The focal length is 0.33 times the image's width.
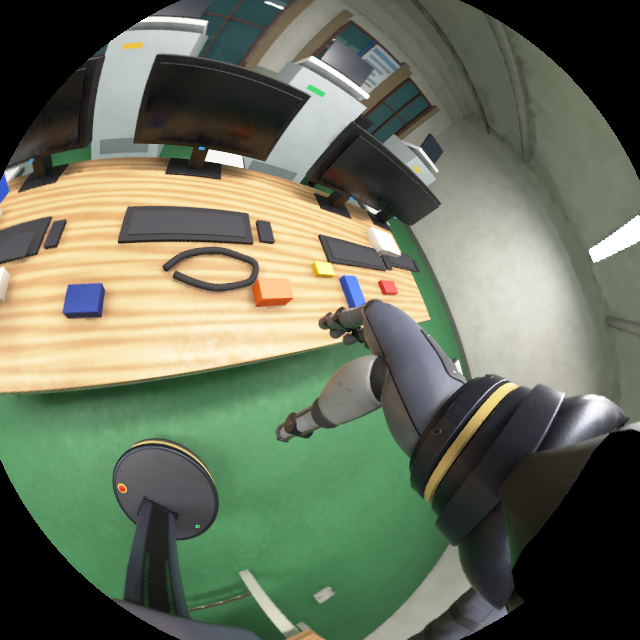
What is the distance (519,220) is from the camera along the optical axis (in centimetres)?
250.9

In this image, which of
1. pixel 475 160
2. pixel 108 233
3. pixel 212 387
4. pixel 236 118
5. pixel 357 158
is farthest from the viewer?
pixel 475 160

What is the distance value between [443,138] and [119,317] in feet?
21.26

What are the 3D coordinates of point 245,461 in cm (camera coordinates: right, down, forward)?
(-45.1, 85.7, 101.9)

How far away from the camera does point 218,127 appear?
47.5 centimetres

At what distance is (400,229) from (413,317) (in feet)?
12.62

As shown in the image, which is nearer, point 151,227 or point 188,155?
point 151,227

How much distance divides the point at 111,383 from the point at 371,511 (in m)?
2.13

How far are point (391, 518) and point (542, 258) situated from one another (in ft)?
16.05

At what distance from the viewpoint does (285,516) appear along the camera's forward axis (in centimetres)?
96.6

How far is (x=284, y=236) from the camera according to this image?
32.24 inches

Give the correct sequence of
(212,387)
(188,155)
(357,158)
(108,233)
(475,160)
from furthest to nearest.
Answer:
(475,160)
(188,155)
(212,387)
(357,158)
(108,233)

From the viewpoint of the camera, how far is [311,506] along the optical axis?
3.591 ft

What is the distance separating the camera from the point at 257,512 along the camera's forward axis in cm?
89.0

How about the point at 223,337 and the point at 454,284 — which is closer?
the point at 223,337

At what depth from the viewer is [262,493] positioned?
975mm

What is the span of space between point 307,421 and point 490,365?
4.95 m

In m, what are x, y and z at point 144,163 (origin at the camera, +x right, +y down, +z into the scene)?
(-0.756, -0.674, 0.493)

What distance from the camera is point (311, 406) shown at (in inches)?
4.90

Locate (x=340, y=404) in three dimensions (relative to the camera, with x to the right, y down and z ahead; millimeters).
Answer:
(10, 43, 101)

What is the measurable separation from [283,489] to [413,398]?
149.7cm

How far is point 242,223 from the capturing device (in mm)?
684

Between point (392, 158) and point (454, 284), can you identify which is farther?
point (454, 284)
